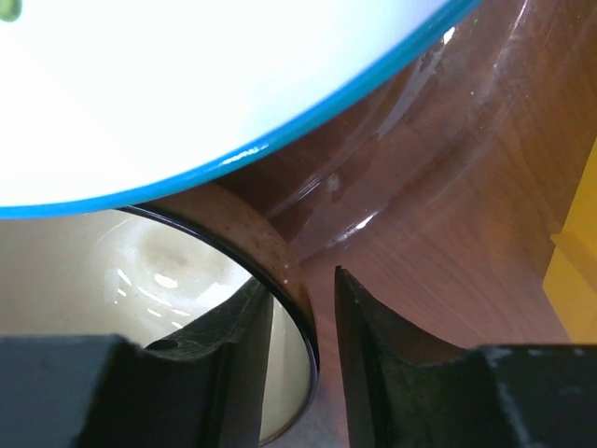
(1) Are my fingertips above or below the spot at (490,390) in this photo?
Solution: above
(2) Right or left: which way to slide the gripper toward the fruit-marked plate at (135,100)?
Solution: left
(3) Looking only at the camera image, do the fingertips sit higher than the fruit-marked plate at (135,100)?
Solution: no
